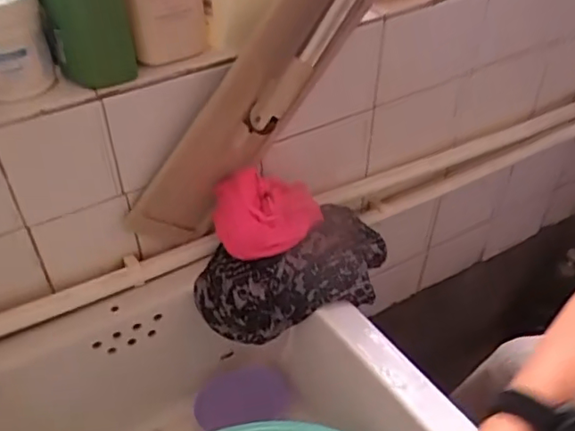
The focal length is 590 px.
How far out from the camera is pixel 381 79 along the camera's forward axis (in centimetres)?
66.8

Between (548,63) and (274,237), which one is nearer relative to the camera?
(274,237)

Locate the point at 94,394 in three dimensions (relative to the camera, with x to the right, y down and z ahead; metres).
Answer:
(-0.205, 0.191, 0.600)

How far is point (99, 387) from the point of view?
600mm

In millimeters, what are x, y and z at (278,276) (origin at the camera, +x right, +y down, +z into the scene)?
(-9, 63, 589)

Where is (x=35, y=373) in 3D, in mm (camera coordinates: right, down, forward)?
(-242, 152, 545)

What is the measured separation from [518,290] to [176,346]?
0.82 meters

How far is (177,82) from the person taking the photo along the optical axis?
52.8cm

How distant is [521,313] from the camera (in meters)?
1.23

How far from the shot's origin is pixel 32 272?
555mm

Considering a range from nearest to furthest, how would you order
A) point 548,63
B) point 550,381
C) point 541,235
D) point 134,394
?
point 550,381 < point 134,394 < point 548,63 < point 541,235

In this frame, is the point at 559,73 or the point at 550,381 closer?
the point at 550,381

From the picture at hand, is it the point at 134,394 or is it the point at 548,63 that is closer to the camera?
the point at 134,394

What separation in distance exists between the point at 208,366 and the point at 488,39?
20.02 inches

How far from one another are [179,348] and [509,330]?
0.83m

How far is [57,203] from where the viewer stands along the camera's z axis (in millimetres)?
530

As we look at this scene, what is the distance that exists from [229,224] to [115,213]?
0.11 metres

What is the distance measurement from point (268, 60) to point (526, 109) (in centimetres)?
45.1

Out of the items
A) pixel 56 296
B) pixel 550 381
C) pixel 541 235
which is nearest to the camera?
pixel 550 381

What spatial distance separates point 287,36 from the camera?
53.6 cm

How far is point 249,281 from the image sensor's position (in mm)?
585

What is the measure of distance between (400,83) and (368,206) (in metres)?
0.16

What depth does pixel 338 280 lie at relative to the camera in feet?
1.92
